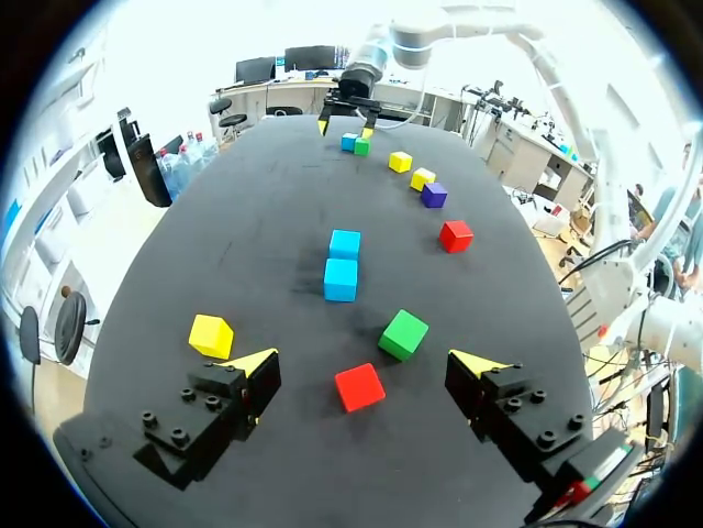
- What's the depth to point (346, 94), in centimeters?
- 41.5 cm
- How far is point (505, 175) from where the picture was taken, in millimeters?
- 1584 mm
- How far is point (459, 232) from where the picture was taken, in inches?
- 10.7 in
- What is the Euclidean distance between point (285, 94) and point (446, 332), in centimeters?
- 335.8 cm
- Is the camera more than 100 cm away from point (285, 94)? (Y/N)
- Y
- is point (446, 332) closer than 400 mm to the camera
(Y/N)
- Y
